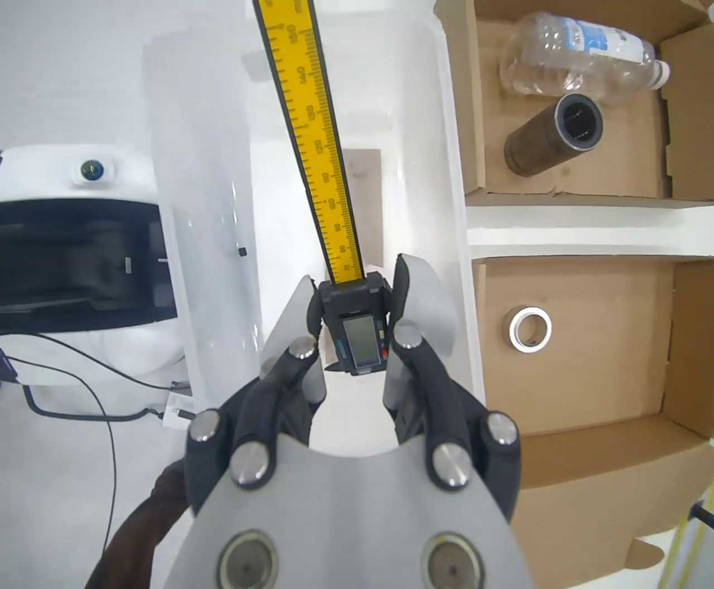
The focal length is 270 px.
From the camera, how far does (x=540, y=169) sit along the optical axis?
0.25 m

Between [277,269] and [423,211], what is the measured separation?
0.513 feet

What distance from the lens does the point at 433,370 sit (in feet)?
0.26

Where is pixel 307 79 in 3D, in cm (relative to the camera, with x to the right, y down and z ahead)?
(-1.5, -6.5, 8.2)

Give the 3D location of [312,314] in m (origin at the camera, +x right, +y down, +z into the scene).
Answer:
(-0.018, 0.012, 0.112)

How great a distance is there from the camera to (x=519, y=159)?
257mm

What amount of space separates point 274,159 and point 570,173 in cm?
31.5

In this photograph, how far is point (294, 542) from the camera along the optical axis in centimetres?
4.7

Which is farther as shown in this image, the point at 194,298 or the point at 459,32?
the point at 459,32

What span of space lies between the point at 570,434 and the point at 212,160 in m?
0.48

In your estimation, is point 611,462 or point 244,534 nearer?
point 244,534

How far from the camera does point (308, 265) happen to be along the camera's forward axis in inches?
10.36

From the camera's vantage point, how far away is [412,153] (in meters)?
0.27

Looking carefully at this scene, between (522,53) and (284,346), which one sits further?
(522,53)

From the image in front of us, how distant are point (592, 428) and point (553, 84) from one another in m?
0.39

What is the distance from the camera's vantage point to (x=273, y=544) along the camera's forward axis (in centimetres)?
4.6

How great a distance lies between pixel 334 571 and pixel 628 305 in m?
0.42

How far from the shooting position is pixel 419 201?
0.27 metres

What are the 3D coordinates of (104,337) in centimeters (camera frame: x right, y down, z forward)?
(-58.8, 12.3, 59.2)

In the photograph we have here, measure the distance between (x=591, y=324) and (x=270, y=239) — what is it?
36.8 cm

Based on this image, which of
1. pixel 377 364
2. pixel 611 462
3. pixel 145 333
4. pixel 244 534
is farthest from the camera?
pixel 145 333

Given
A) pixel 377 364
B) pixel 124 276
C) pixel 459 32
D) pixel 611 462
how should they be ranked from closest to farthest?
pixel 377 364, pixel 459 32, pixel 611 462, pixel 124 276

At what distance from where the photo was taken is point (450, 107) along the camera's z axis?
0.17m
